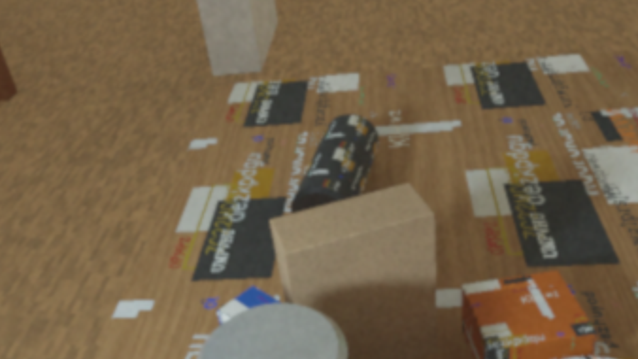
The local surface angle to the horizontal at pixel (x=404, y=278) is 90°.
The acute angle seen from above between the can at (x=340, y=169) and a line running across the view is 76°.
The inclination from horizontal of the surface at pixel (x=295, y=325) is 0°.
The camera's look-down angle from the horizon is 32°.
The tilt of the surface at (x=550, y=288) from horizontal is 0°.
